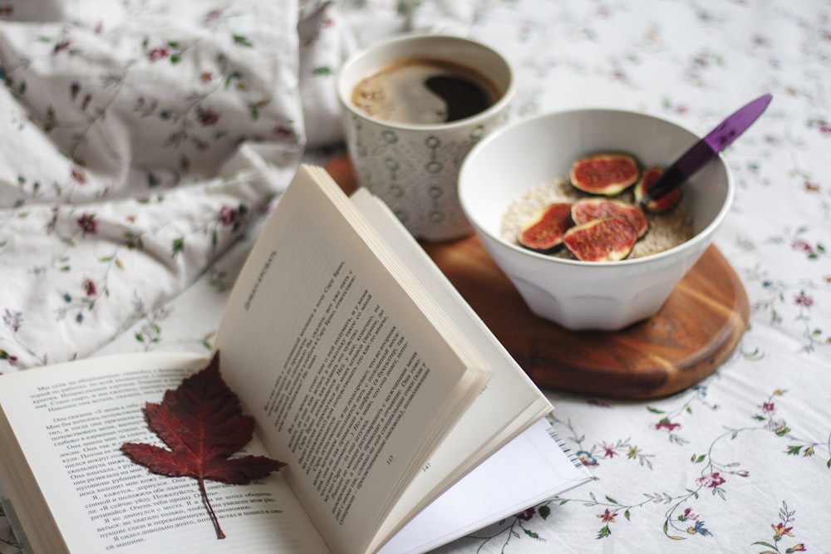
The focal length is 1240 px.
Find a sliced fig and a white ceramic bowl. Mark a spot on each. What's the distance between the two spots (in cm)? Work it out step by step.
Sliced fig: pixel (609, 211), depth ≈ 64.2 cm
White ceramic bowl: pixel (553, 161), depth ≈ 68.1 cm
Offset across the image ≈ 3.8 cm
Depth offset = 68.1 - 64.2 = 3.9 cm
Straight-line distance = √(offset across the image² + depth offset²) = √(3.8² + 3.9²) = 5.4 cm
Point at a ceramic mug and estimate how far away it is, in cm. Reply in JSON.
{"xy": [420, 145], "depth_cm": 65.5}
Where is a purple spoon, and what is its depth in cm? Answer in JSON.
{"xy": [705, 149], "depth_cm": 62.9}
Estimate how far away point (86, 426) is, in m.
0.561
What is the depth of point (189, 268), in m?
0.679
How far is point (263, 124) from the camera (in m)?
0.730
